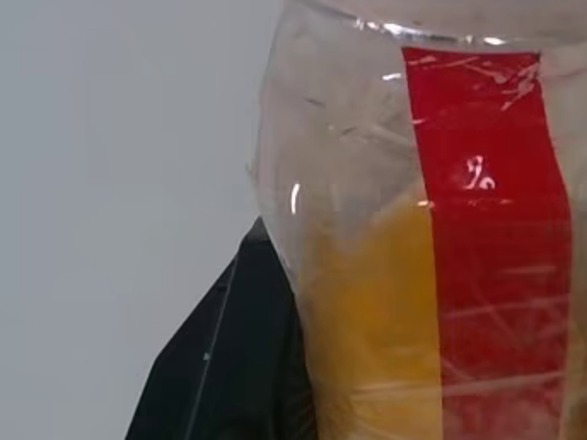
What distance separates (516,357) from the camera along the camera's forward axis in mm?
61

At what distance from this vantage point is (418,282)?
0.06 metres

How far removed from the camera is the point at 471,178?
5.7 centimetres

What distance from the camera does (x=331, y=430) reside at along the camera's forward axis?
0.07 meters

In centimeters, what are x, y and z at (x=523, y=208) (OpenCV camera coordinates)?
(1.9, -0.1, 5.4)

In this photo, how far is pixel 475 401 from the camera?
0.07 metres

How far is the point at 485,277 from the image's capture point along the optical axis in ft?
0.19

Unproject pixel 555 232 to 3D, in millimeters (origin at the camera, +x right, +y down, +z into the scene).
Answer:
(22, 1, 55)

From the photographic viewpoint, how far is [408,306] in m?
0.06

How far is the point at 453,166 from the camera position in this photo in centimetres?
5.9

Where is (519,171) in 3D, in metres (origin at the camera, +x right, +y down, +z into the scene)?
(0.020, -0.004, 0.057)

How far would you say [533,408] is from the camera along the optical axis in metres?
0.07
